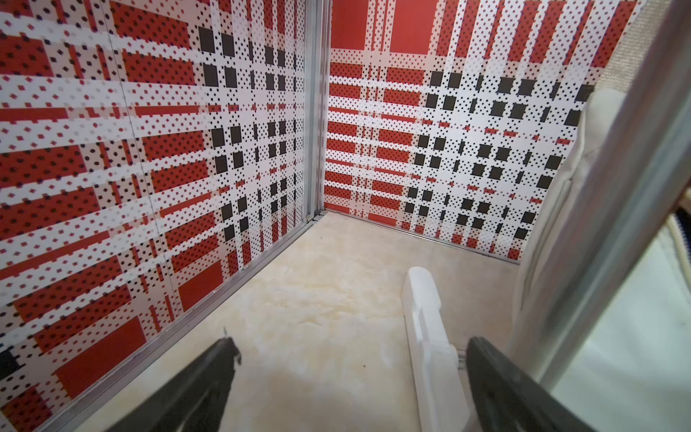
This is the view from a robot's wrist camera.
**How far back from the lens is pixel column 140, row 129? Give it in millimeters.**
approx. 240 millimetres

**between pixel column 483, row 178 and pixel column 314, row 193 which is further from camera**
pixel column 314, row 193

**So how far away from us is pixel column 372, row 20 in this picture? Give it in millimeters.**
approx. 426 millimetres

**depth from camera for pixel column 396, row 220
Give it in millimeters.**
approx. 560 millimetres

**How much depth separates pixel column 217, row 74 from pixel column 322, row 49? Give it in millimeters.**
approx. 150 millimetres

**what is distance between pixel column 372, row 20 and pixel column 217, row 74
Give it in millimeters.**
approx. 286 millimetres

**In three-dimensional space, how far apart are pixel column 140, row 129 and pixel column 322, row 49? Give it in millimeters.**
approx. 335 millimetres

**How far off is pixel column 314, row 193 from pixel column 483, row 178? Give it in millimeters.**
approx. 352 millimetres

